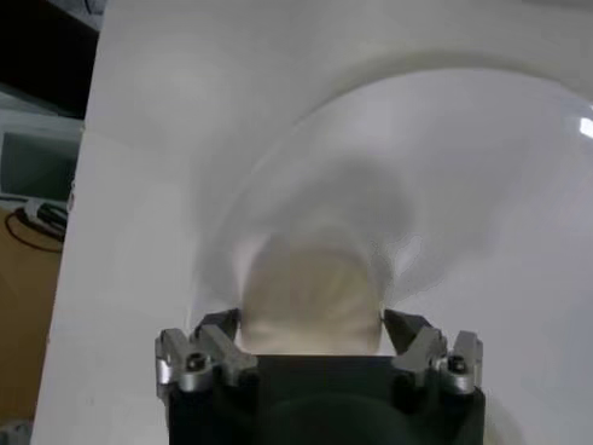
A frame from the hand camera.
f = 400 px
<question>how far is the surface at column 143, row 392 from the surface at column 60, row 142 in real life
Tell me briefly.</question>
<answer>Close to 0.74m.</answer>
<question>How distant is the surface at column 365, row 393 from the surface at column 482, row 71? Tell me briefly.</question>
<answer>It's about 0.19m.</answer>
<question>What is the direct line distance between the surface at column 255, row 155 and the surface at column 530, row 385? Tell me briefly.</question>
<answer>roughly 0.22m</answer>
